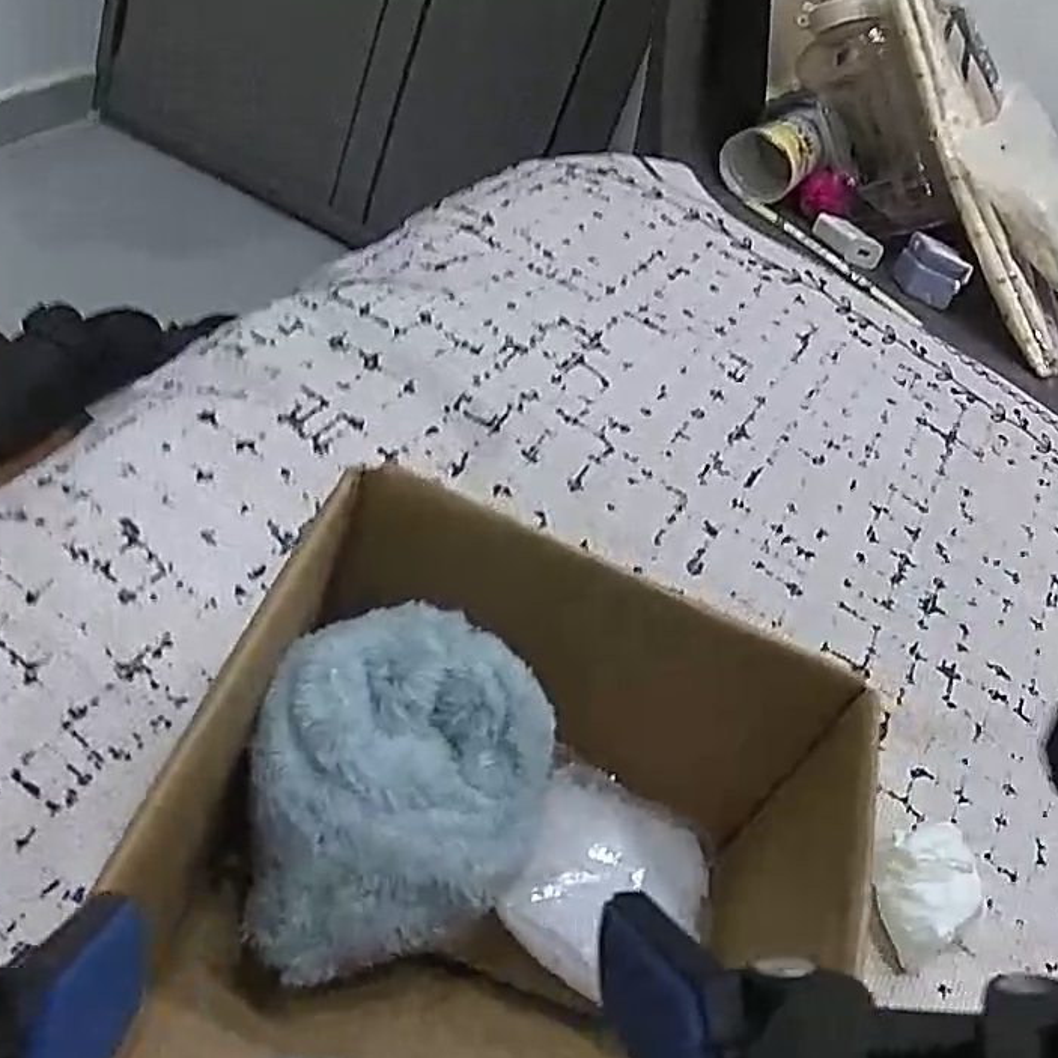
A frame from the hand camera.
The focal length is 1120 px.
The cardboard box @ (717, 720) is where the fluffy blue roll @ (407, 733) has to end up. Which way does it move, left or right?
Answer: right
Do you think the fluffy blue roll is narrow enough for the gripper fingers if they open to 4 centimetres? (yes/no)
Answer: no
